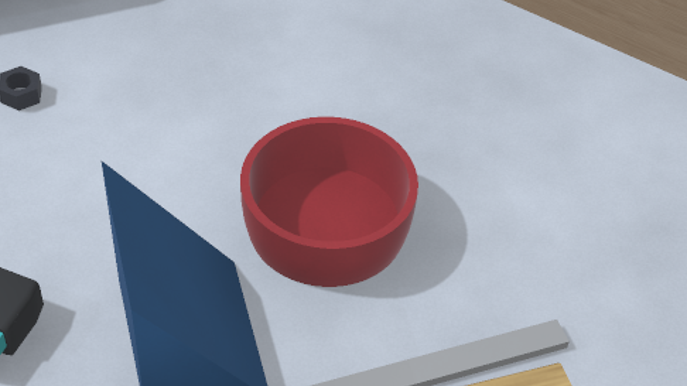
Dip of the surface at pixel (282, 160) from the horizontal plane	84 degrees
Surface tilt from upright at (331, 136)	2 degrees
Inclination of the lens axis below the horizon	48 degrees
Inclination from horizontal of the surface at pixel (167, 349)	90 degrees
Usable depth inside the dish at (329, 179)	1.9 centimeters
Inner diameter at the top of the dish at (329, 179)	4.9 centimeters
